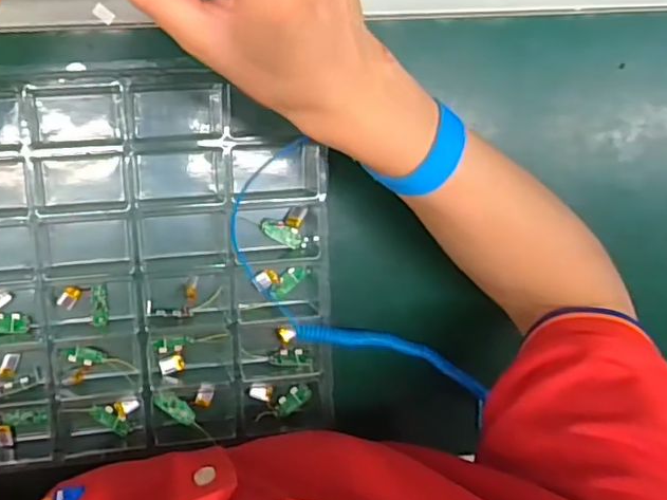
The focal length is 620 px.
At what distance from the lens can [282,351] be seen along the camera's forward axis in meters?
0.41

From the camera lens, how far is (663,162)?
474mm

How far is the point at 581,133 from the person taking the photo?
461 millimetres

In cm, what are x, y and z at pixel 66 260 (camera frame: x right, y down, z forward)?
(-16.5, 0.7, 35.7)

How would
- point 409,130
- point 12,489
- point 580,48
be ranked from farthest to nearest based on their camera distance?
point 580,48, point 12,489, point 409,130

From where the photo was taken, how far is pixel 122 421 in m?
0.38

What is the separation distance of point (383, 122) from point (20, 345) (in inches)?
9.87

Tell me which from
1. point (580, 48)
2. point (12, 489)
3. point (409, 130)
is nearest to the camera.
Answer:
point (409, 130)

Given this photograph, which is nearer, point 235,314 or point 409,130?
point 409,130

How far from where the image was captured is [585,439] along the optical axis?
31.9cm

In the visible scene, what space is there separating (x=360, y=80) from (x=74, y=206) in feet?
0.63

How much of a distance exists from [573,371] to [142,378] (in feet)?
0.77

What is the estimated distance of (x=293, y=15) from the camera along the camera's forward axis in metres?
0.23

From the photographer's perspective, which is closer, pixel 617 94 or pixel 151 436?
pixel 151 436

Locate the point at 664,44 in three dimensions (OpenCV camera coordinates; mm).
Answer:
(208, -135, 458)

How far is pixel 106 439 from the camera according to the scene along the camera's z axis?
0.39 m

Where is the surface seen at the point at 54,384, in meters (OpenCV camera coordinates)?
(-0.172, 0.083, 0.358)

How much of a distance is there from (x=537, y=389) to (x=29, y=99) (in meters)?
0.32

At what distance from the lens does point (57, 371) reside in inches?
14.35

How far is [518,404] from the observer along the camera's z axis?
34.8 centimetres

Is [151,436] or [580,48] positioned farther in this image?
[580,48]

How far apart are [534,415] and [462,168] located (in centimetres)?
12.9

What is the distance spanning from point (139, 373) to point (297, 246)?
0.13 metres
